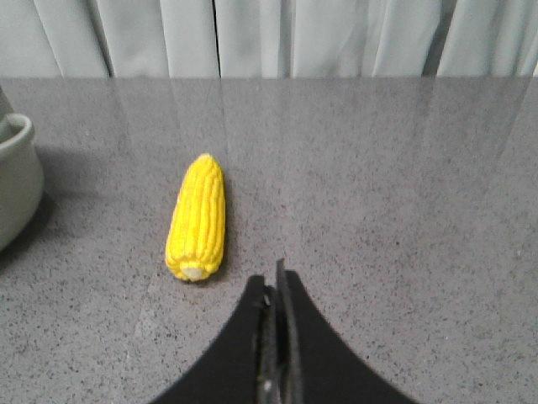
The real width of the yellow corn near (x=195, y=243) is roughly 49 millimeters.
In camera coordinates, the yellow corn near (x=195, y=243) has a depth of 358 millimeters.
